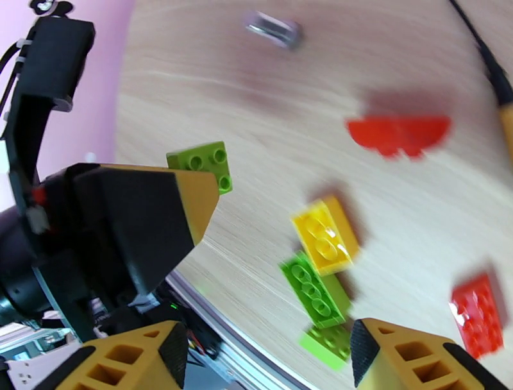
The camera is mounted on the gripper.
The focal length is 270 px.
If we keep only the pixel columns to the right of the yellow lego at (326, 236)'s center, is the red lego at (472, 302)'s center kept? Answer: yes
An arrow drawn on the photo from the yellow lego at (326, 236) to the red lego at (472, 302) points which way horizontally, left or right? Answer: right
